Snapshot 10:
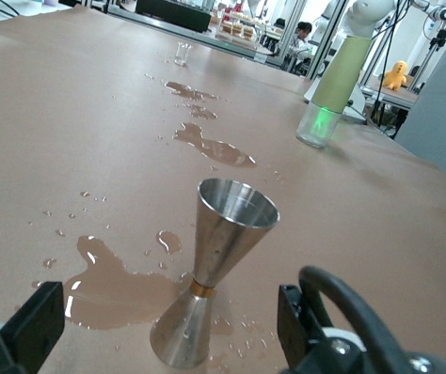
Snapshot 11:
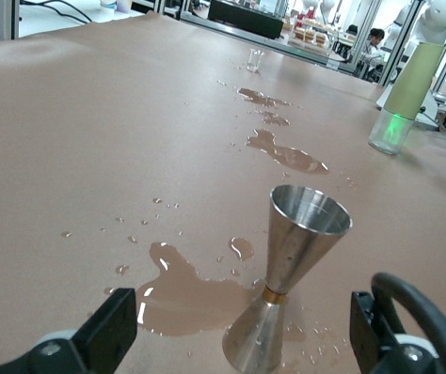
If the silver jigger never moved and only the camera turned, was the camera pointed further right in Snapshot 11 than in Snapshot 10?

no

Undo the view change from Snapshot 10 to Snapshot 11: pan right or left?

right

